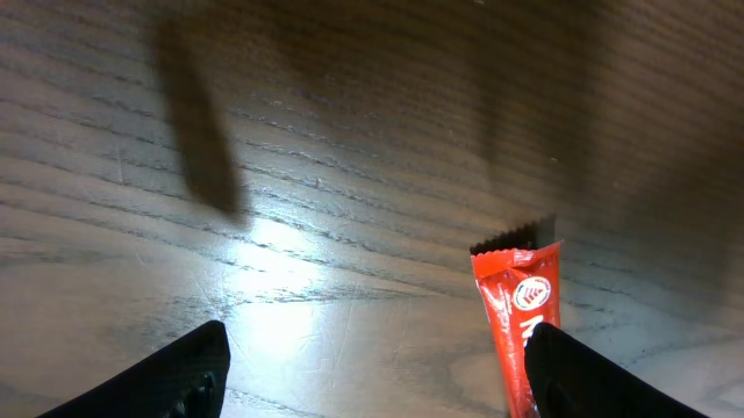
how far do I still have to push forward to be even with the packet
Report lengths in centimetres. Answer in JSON.
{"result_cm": 4.5}
Is the packet sitting left or right of the fingertips? Answer in JSON.
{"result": "right"}
